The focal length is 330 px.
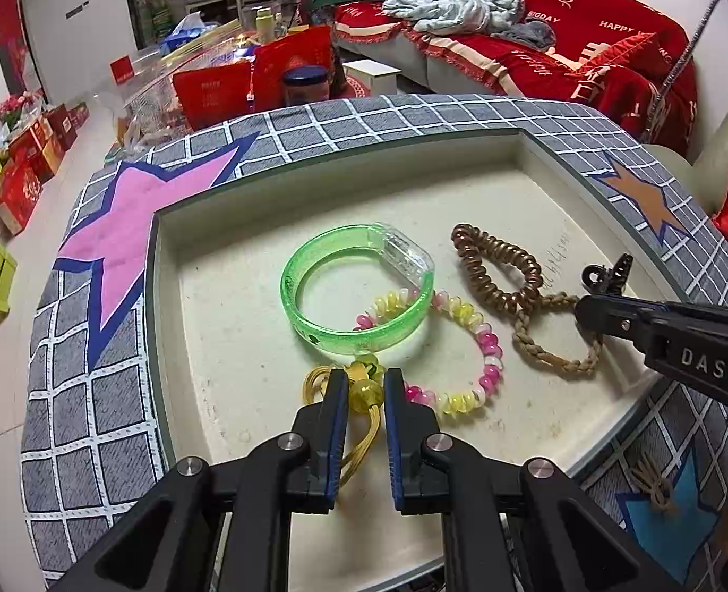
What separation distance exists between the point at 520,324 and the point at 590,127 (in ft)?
1.335

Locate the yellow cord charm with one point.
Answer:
(364, 394)

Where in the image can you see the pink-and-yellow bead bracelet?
(470, 357)

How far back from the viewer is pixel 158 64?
50.2cm

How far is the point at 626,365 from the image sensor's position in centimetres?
14.8

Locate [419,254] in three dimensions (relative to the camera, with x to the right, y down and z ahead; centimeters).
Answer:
(2.7, -2.0, 16.1)

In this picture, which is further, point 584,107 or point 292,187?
point 584,107

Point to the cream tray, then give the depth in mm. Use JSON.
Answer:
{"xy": [194, 272], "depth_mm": 180}

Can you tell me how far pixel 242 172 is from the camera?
246 mm

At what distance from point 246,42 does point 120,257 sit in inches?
32.59

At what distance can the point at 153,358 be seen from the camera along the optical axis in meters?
0.118

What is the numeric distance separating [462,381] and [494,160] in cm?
19.0

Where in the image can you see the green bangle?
[359, 293]

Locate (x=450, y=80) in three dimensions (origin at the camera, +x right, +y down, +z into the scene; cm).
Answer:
(36.6, -92.2, 115.0)

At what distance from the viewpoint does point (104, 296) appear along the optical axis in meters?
0.171

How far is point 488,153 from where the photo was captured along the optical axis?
0.234 meters

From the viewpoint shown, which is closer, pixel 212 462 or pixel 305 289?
pixel 212 462

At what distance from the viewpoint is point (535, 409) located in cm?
13.7

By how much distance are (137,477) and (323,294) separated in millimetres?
140

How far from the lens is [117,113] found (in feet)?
1.623

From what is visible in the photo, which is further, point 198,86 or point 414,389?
point 198,86

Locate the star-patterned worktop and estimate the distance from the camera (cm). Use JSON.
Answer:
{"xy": [99, 410], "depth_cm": 13.0}
